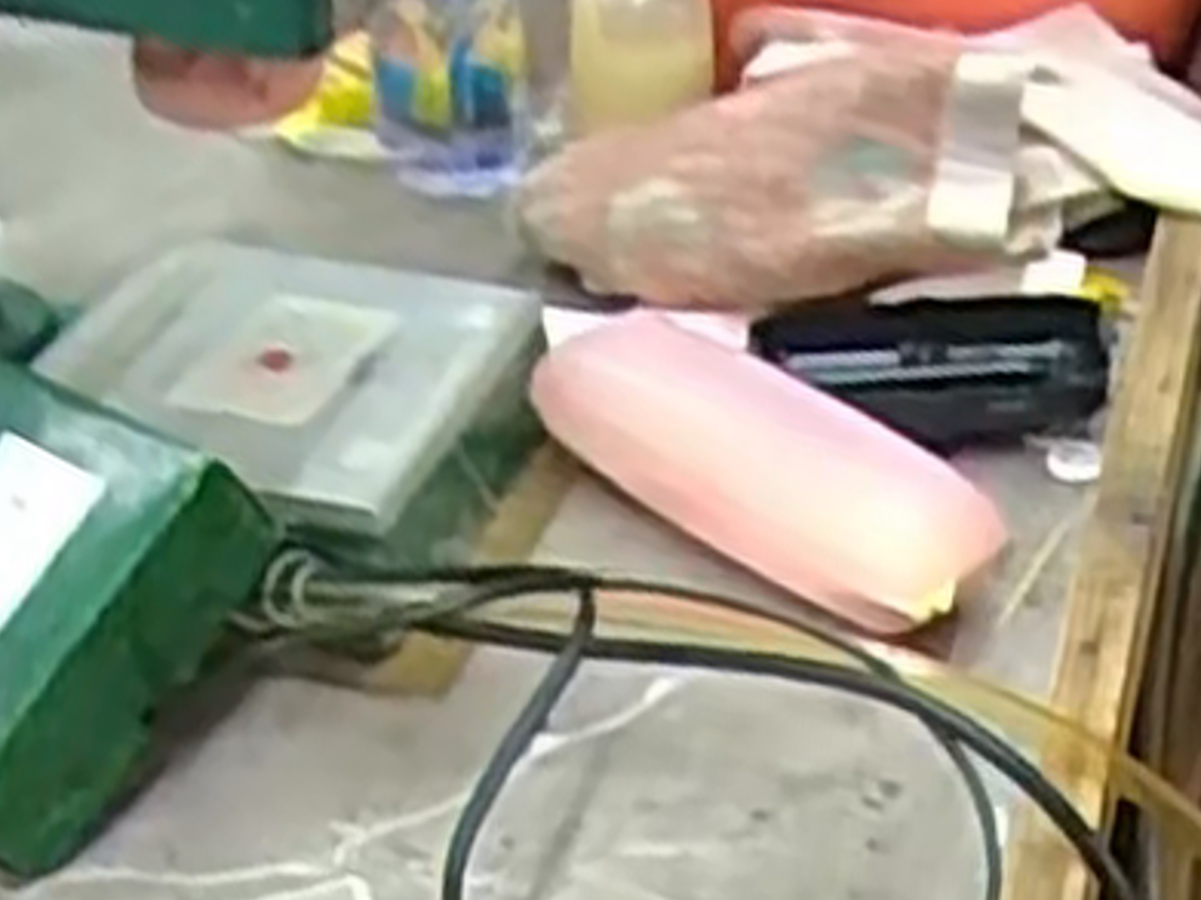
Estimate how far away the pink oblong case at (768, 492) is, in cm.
63.4
